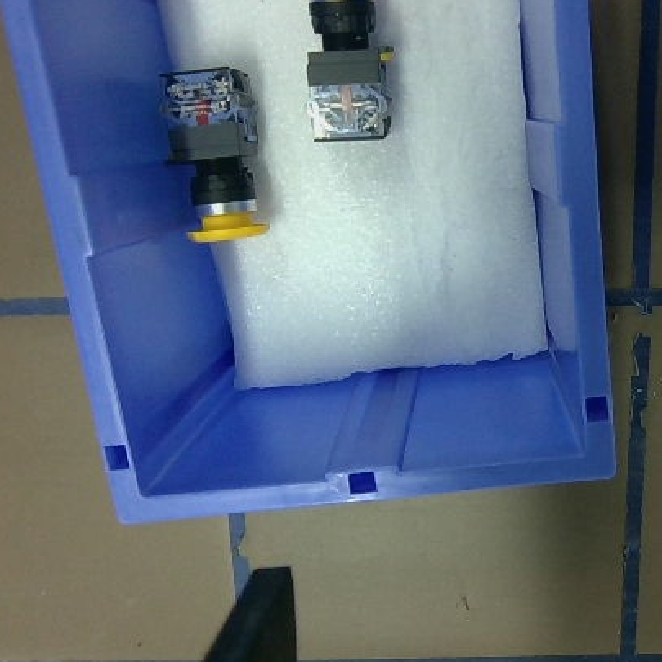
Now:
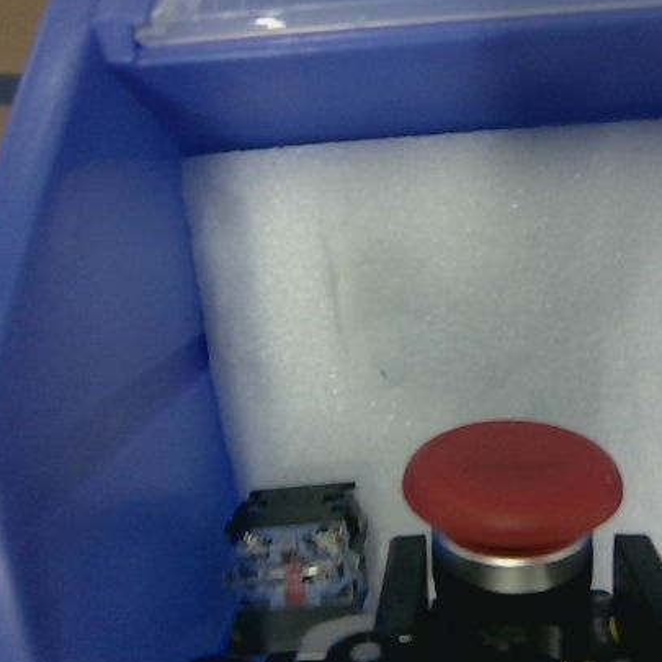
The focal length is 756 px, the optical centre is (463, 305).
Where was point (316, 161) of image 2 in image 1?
out of view
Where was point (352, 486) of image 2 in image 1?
[246, 75]
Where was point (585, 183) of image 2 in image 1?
out of view
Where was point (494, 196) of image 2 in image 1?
out of view
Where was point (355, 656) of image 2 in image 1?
on the gripper
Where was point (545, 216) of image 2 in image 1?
out of view
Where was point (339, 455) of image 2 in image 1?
[238, 58]
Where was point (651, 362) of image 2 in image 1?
out of view
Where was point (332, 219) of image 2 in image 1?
out of view
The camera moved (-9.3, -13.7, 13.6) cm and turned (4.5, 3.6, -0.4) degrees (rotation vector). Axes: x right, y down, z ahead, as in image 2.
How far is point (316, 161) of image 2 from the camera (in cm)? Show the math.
Same point in image 1: out of view, so can't triangulate
Depth ≈ 21.6 cm
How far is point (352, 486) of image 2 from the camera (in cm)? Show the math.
Same point in image 1: (246, 75)
Lens distortion: small
Without the rotation = (246, 75) rotated by (-4.5, -3.6, 0.4) degrees = (200, 133)
Parallax in y = 133 - 486 = -353 px
Pixels from centre = 133 - 305 = -172 px
Depth = (focal length · move down - pixels from centre · move ahead) / parallax = (756 · (-13.7) - (-172) · 13.6) / (-353) = (-10357.2 - (-2339.2)) / (-353) = -8018 / (-353) = 22.7 cm
